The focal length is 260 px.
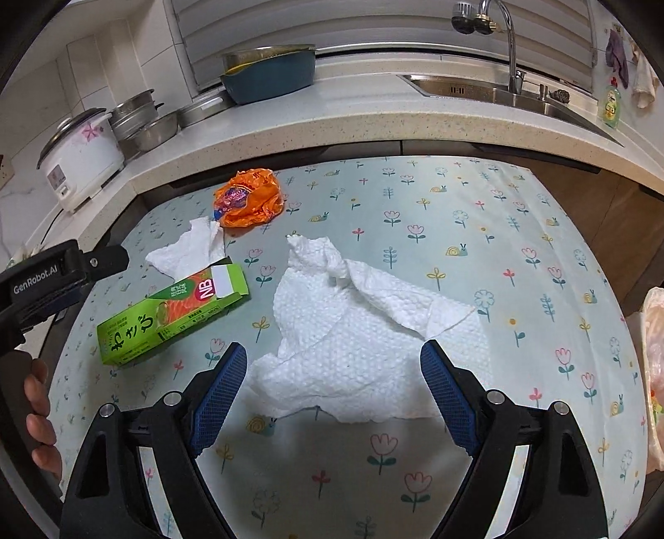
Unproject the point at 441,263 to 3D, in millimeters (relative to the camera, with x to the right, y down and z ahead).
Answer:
(84, -12, 190)

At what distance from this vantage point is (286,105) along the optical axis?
0.40 m

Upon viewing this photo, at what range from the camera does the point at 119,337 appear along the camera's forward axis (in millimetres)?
167

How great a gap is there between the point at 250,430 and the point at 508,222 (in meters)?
0.28

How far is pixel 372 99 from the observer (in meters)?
0.34

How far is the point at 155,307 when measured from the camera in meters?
0.18

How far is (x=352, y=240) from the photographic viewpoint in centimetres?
22.3

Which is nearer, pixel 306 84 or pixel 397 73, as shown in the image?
pixel 306 84

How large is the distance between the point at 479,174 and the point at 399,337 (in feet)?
0.81

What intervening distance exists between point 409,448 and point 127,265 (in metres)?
0.21

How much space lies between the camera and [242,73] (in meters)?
0.45

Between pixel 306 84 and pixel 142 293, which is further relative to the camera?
pixel 306 84

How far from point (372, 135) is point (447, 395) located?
12.62 inches

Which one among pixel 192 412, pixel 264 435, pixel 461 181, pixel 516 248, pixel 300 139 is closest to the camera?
pixel 192 412

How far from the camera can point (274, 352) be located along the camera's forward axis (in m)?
0.17

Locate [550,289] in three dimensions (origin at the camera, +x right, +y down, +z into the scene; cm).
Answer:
(17.3, 0.9, 15.2)

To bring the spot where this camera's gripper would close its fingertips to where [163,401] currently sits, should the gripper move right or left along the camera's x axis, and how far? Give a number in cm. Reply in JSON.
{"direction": "left", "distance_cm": 6.0}

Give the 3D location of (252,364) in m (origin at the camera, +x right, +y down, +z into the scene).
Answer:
(-0.053, 0.056, 0.157)

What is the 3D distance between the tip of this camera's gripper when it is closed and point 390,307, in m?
0.04

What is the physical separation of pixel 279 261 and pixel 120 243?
380 millimetres

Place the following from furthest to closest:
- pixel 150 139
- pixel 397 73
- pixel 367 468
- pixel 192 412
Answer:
pixel 397 73
pixel 150 139
pixel 367 468
pixel 192 412

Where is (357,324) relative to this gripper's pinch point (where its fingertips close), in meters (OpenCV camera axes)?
(0.015, -0.006, 0.038)

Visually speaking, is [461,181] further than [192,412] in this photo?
Yes

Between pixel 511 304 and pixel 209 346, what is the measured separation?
0.750 ft

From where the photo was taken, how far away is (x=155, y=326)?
17.1cm

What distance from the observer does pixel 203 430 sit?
0.216 ft

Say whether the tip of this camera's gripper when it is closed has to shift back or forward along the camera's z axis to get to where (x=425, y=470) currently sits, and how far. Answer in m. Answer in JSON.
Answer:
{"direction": "back", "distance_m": 0.027}
